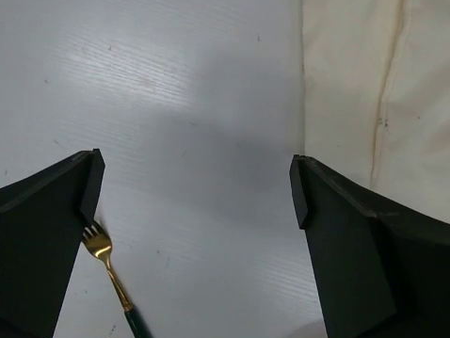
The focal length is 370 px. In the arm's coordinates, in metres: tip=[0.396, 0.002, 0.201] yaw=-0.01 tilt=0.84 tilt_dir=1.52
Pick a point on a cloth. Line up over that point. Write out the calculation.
Cloth: at (407, 16)
Where the gripper would land: (194, 131)
Offset right in the picture ≈ 0.187 m
Offset up in the picture ≈ 0.104 m
Picture right, in the arm's axes = (cos(yaw), sin(yaw)) = (cos(-0.01), sin(-0.01)) = (1.000, -0.010)
Picture up, in the arm's axes = (-sin(yaw), cos(yaw)) = (0.010, 1.000)
Move = offset right * picture right + offset up * picture up = 0.187 * (1.000, -0.010) + 0.104 * (0.010, 1.000) = (0.188, 0.102) m
Target = tip + move = (0.396, 0.002) + (0.188, 0.102) = (0.584, 0.104) m
Distance to move = sqrt(0.188^2 + 0.102^2) = 0.214 m
Lined up to begin with (within 0.02 m)? 0.214 >= 0.02, so no
